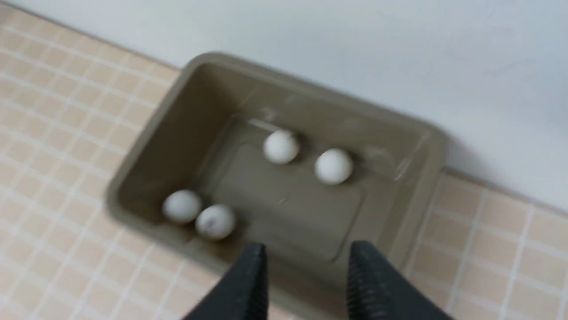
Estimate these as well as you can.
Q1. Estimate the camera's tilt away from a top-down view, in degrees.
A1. 26 deg

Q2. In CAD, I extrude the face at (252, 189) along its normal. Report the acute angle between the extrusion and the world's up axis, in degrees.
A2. 1 deg

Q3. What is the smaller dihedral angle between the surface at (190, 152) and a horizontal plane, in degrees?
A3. 83 deg

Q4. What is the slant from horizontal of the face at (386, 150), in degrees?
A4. 85 deg

